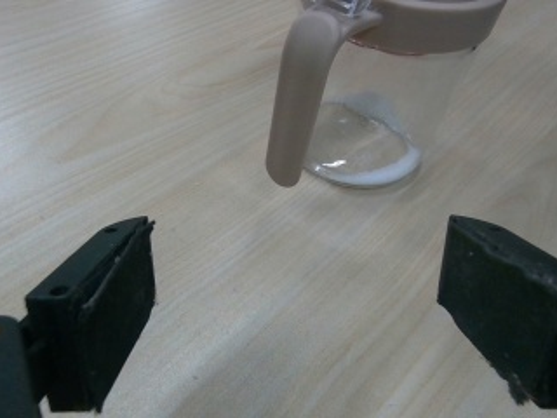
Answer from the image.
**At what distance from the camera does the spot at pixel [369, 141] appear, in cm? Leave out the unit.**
18.0

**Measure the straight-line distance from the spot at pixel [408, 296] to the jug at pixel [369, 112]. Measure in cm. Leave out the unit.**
8.2

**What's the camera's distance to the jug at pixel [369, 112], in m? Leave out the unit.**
0.168

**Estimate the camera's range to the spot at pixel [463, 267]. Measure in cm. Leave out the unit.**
8.2

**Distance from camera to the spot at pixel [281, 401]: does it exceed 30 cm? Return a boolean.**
False

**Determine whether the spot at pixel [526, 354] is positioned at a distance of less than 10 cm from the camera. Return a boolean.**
True

